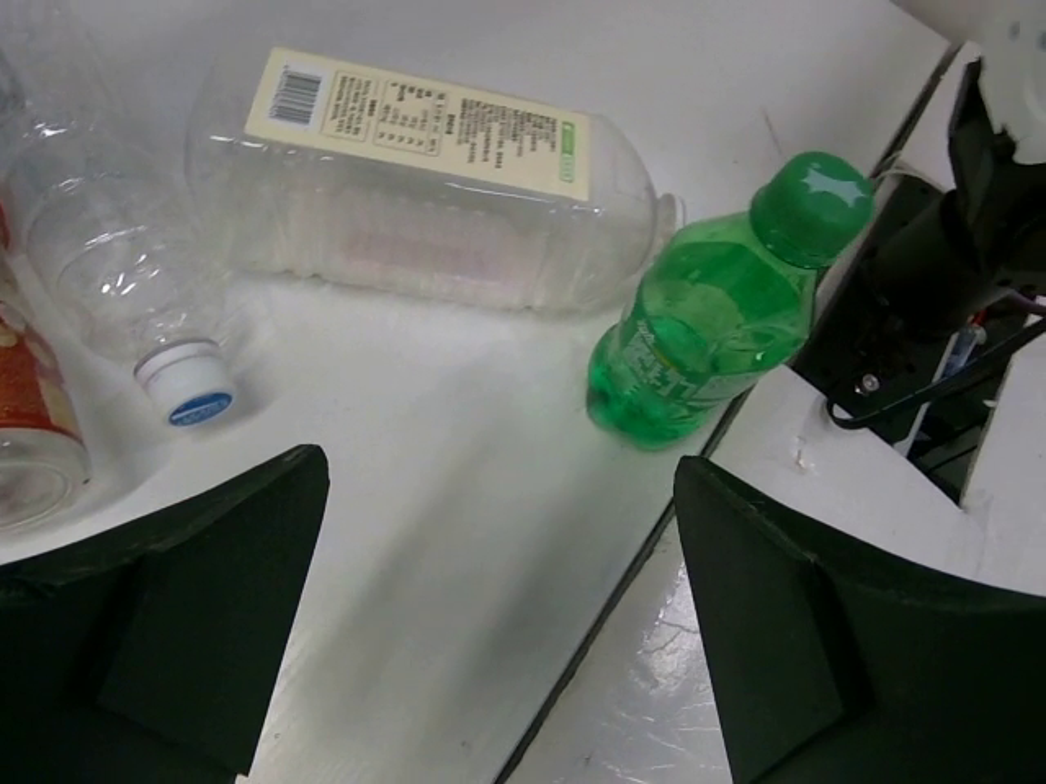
the green bottle located at (719, 312) z distance from camera = 22 cm
farther from viewpoint the blue cap vs the red-labelled bottle located at (33, 410) = The blue cap
the green bottle located at (719, 312) width (real) = 6 cm
3D distance between the green bottle located at (719, 312) and the blue cap located at (200, 405) = 20 cm
